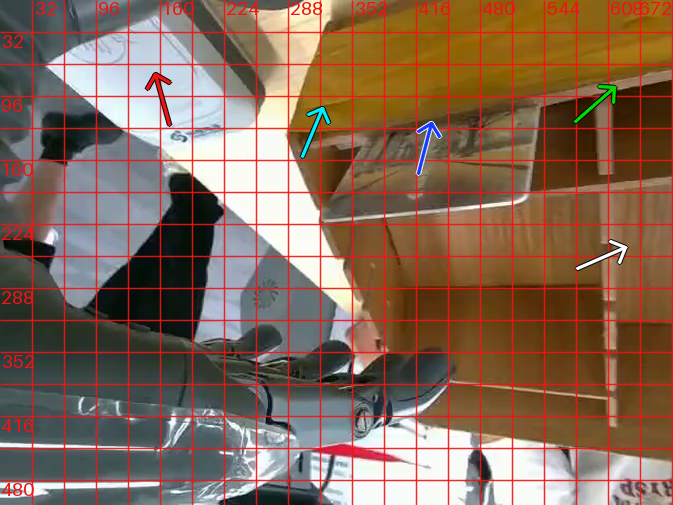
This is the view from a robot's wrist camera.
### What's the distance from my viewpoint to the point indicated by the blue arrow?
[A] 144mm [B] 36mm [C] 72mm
[A] 144mm

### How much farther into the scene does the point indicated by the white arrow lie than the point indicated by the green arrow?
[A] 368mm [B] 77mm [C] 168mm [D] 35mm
[B] 77mm

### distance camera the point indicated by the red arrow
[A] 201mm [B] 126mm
[A] 201mm

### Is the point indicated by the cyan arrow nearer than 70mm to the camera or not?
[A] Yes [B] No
[B] No

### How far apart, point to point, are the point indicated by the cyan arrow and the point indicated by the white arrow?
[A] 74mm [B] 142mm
[B] 142mm

